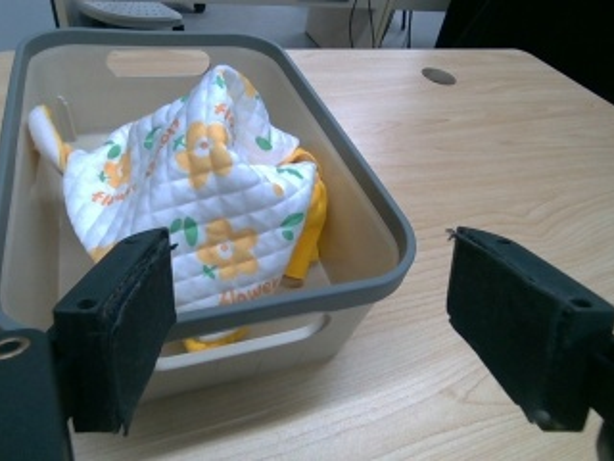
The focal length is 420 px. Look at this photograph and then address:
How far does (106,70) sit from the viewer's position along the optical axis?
1.049 ft

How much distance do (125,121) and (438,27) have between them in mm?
2201

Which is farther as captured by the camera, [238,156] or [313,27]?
[313,27]

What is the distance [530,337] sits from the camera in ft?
0.257

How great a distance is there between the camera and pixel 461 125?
1.655 feet

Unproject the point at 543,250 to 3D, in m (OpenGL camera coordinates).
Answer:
(0.202, -0.017, -0.375)

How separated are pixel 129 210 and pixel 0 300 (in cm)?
6.5

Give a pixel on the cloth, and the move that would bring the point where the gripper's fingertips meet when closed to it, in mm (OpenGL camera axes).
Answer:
(196, 202), offset (-49, 20, -72)

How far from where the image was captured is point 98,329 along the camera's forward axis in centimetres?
6.2

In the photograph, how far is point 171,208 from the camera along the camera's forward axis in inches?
7.22

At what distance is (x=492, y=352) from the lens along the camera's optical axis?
0.090 meters

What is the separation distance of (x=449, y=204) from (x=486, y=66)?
374 millimetres

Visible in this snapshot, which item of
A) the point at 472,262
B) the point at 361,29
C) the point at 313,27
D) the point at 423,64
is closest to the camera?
the point at 472,262

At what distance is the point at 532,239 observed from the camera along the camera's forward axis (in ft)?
1.257

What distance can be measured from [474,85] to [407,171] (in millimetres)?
267

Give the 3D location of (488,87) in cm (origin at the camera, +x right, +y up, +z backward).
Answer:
(24.9, 19.8, -59.9)

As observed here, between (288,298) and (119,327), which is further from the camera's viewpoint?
(288,298)

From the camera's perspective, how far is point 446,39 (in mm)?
1437
